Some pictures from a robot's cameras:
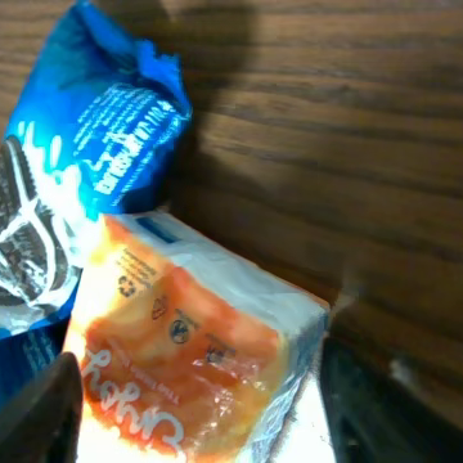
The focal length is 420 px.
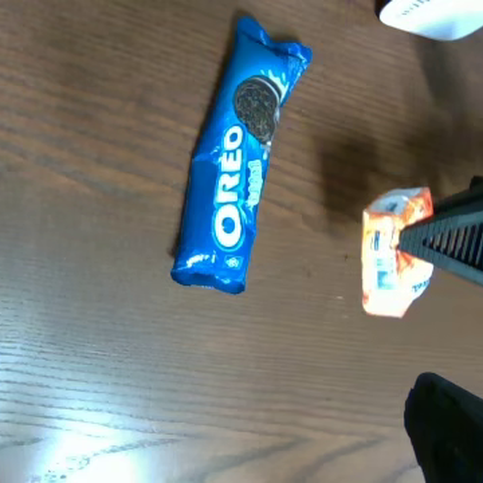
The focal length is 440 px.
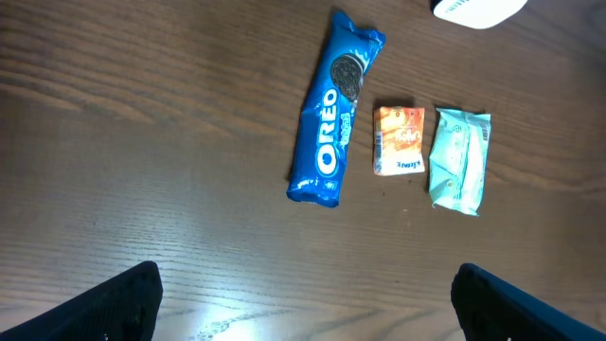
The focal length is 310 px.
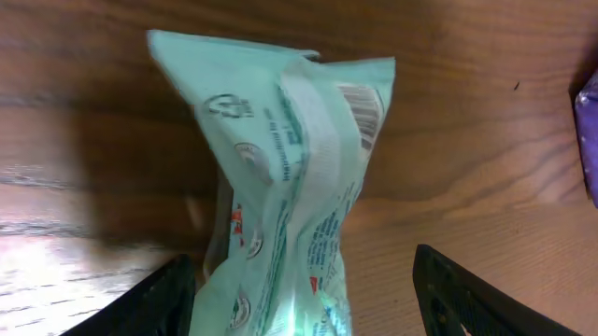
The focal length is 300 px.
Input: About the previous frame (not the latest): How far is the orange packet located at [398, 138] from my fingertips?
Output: About 26.6 cm.
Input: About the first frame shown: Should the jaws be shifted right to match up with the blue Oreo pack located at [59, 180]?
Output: No.
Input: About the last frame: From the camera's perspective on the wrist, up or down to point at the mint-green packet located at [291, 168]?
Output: Up.
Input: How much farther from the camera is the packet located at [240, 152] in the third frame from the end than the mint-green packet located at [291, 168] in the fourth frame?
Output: 23.1 cm.
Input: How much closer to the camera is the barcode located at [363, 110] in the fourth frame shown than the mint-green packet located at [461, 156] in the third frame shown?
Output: 26.2 cm.
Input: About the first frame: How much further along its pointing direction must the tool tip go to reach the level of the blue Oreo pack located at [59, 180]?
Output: About 2.2 cm.
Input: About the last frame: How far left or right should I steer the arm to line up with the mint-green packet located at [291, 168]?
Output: Left 0.1 cm.
